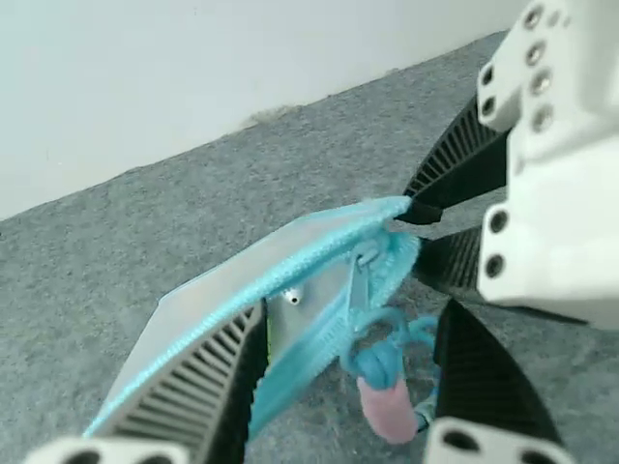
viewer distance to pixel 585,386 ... 21.5 cm
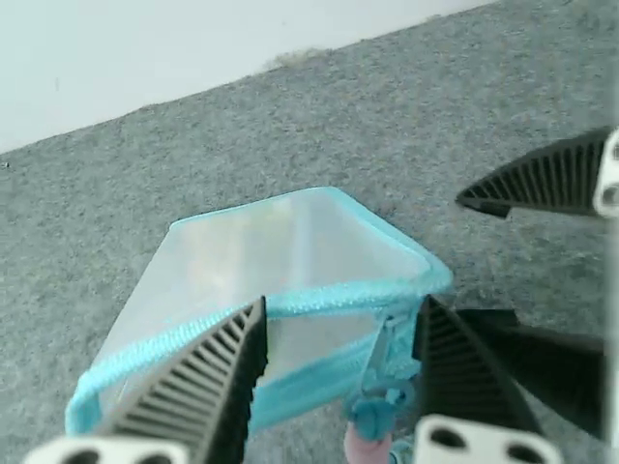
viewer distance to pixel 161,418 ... 8.0 cm
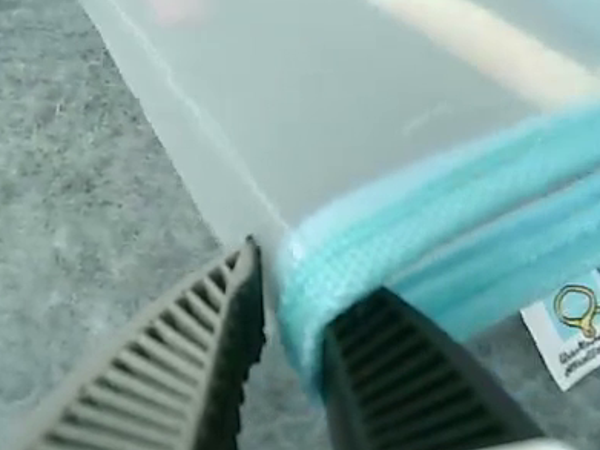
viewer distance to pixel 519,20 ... 19.2 cm
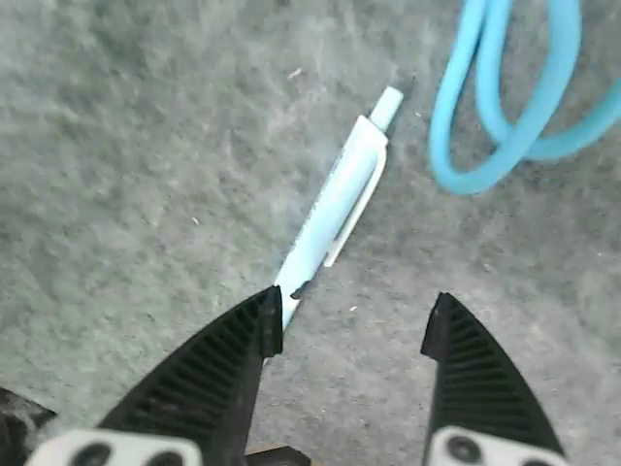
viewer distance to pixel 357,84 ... 12.6 cm
